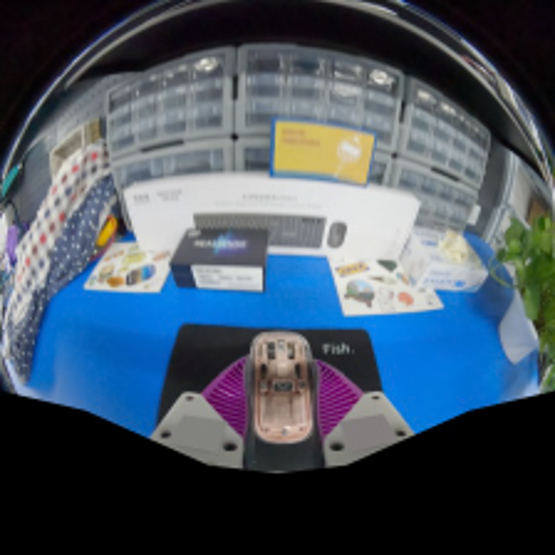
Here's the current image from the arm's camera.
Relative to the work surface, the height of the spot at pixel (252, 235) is 5.5 centimetres.
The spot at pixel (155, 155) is 18.8 centimetres above the work surface.
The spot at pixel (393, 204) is 12.3 centimetres above the work surface.
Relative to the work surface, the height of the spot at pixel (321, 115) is 24.7 centimetres.
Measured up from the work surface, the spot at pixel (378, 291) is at 0.0 centimetres.
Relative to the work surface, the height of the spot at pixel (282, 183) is 13.7 centimetres.
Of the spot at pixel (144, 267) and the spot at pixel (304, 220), the spot at pixel (304, 220) is higher.
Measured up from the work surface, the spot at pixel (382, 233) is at 6.5 centimetres.
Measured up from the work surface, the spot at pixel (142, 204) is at 11.0 centimetres.
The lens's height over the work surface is 24.7 centimetres.
